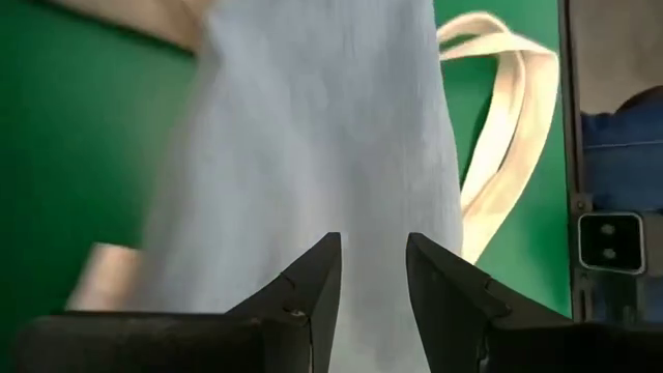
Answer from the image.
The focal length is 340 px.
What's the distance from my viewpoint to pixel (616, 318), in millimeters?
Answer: 259
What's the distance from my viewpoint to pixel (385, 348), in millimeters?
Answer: 212
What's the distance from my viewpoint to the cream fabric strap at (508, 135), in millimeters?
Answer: 264
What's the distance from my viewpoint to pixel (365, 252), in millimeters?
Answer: 216
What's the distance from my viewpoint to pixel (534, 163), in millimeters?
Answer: 260
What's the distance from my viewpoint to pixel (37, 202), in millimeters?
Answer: 184
